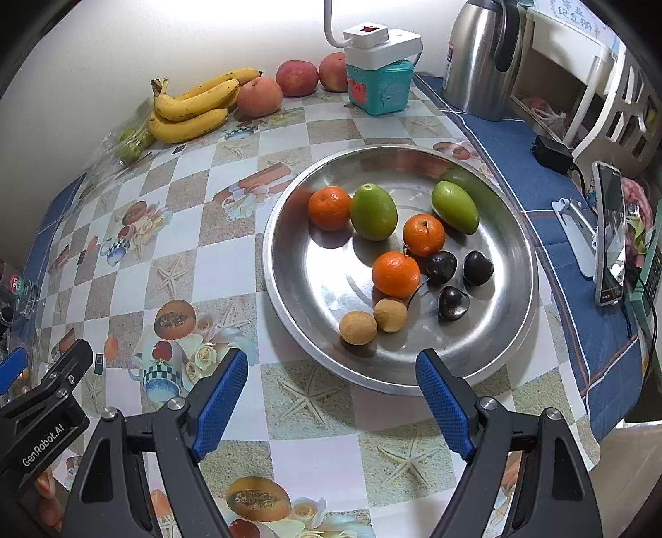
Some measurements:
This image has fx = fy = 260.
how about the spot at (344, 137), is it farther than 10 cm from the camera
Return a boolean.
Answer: true
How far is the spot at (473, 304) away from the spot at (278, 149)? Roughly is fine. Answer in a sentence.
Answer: From the spot at (473, 304) to the spot at (278, 149) it is 28 cm.
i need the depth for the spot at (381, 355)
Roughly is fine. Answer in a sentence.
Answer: Looking through the camera, the spot at (381, 355) is about 18 cm away.
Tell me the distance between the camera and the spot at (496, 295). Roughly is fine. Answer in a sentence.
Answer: Along the camera's viewing axis, the spot at (496, 295) is 18 cm out.
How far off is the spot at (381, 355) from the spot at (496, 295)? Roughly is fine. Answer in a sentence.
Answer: The distance from the spot at (496, 295) to the spot at (381, 355) is 11 cm.
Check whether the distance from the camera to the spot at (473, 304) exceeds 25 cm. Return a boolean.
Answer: false
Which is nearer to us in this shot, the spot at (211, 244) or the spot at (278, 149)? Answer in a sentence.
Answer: When the spot at (211, 244) and the spot at (278, 149) are compared by distance to the camera, the closer is the spot at (211, 244).
